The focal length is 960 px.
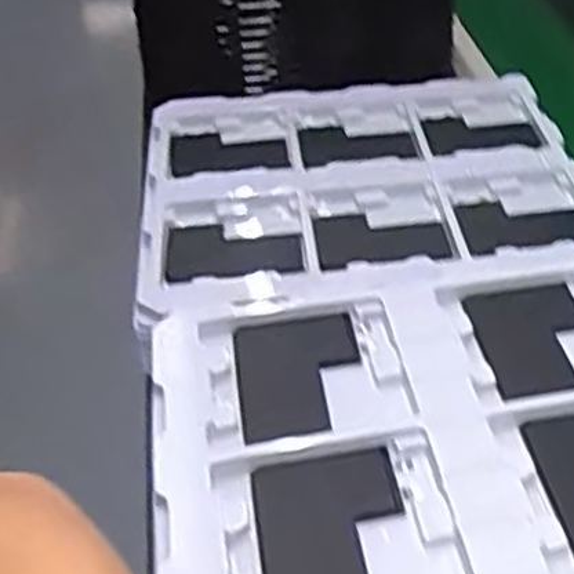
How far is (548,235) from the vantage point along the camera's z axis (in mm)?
638

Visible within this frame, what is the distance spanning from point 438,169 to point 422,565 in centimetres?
37.2

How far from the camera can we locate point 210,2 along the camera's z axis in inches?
32.16

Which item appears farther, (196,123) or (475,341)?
(196,123)

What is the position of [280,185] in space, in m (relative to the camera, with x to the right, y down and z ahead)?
(-0.004, -0.075, 0.713)

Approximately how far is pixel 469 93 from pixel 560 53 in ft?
2.130

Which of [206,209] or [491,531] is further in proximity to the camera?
[206,209]

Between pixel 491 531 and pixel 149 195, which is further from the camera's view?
pixel 149 195

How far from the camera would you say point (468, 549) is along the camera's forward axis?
15.73 inches

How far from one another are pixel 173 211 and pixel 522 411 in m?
0.322

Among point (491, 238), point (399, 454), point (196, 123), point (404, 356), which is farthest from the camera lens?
point (196, 123)

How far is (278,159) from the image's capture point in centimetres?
74.1

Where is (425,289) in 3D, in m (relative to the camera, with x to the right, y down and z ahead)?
(0.078, 0.001, 0.539)

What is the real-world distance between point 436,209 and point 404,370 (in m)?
0.211

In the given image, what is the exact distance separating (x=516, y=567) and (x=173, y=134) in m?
0.495

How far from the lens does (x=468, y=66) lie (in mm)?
857

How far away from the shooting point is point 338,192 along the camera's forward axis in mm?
701

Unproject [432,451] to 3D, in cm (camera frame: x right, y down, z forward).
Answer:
(6.7, 7.6, 44.4)

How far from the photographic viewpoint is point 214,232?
679 millimetres

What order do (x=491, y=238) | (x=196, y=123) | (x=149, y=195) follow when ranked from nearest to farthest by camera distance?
(x=491, y=238) < (x=149, y=195) < (x=196, y=123)

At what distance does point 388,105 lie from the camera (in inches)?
31.35

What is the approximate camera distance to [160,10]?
80.1 centimetres

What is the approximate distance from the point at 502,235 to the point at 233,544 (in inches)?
12.39
